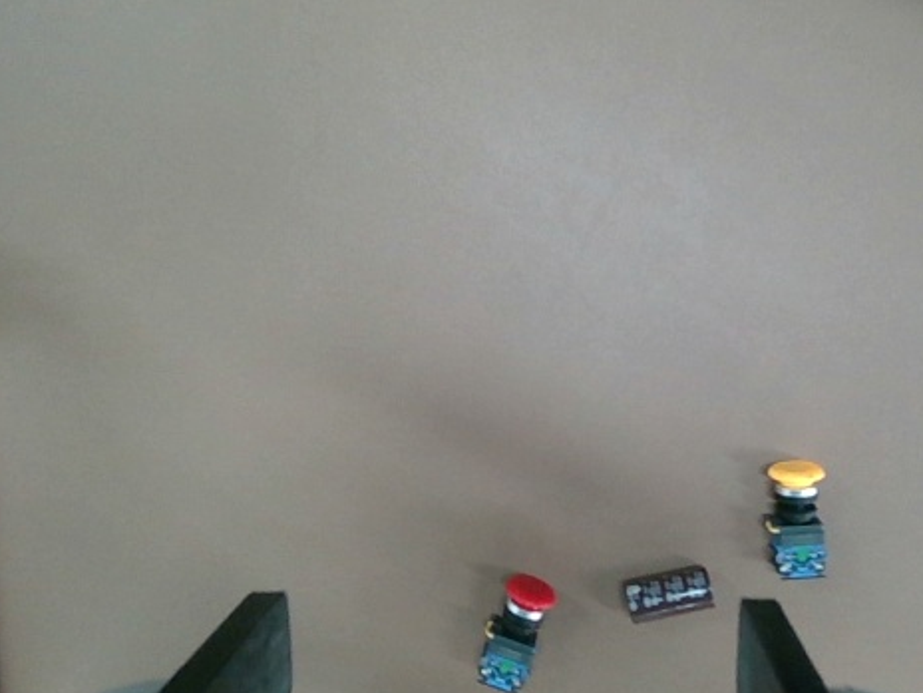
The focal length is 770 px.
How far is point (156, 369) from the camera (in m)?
0.58
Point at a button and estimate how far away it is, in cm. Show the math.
Position in the image: (512, 630)
Edge pixels: (494, 689), (533, 577)
Span in pixels = sqrt((533 - 494)^2 + (689 - 577)^2) = 119 px
Actual span ≈ 8.4 cm
Depth = focal length * actual span / span in pixels = 770 * 8.4 / 119 = 54.4 cm
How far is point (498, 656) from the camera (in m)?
0.55
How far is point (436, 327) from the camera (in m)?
0.57
